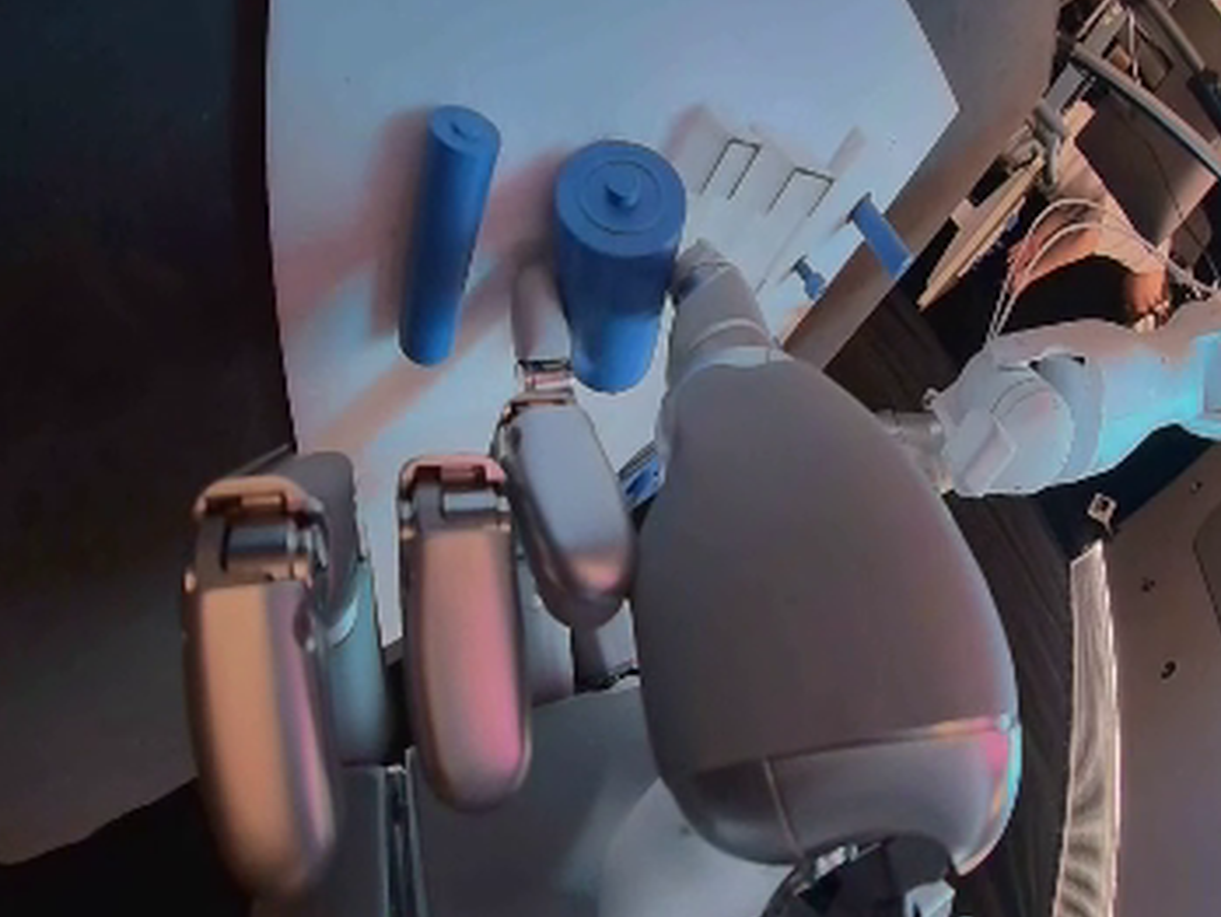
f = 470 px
Relative to the blue peg at pixel x=613, y=257, where is the thin blue rod at pixel x=449, y=225 along the camera's left/right, up/down and forward/back axes? Answer: Left: 3.1 centimetres, then up: 0.1 centimetres, then back: 2.0 centimetres
width of the blue peg less than 7.2 centimetres? Answer: Yes
